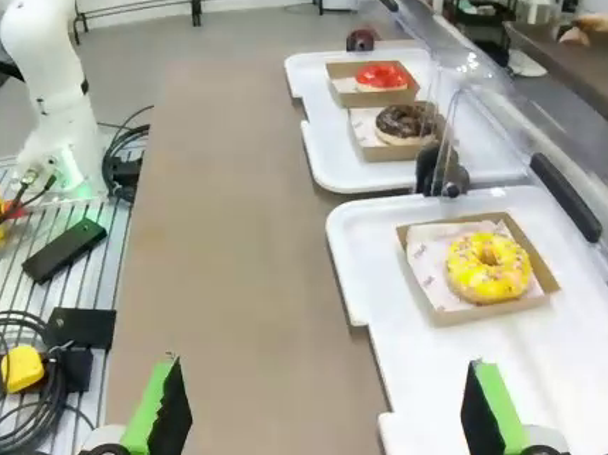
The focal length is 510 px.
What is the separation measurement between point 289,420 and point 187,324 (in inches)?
6.00

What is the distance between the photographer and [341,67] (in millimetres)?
919

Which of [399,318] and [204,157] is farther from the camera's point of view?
[204,157]

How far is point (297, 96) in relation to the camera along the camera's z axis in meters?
0.842

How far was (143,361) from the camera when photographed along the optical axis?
47.4 cm

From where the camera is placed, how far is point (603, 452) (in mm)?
366

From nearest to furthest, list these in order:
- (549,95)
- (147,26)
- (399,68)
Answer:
(399,68)
(549,95)
(147,26)

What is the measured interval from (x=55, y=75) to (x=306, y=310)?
24.39 inches

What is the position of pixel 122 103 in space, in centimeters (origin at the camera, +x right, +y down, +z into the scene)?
(-101.1, -69.0, 267.7)

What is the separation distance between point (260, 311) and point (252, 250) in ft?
0.302

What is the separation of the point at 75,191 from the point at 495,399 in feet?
3.072

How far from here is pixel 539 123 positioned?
1.463 feet

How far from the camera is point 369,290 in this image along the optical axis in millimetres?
530

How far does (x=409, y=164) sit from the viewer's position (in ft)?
2.277

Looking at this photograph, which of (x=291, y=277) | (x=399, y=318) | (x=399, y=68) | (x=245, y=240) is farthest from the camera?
(x=399, y=68)

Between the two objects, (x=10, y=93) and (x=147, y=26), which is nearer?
(x=10, y=93)

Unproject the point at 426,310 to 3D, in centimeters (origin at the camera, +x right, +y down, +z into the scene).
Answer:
(12.4, 8.4, 50.6)

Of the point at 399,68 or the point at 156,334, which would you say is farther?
the point at 399,68

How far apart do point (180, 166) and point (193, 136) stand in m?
0.084

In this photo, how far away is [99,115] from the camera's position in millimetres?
2596

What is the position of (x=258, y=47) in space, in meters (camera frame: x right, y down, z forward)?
(-0.300, -1.181, 3.209)

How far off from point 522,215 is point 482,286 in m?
0.166

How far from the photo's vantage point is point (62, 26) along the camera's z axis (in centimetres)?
76.3
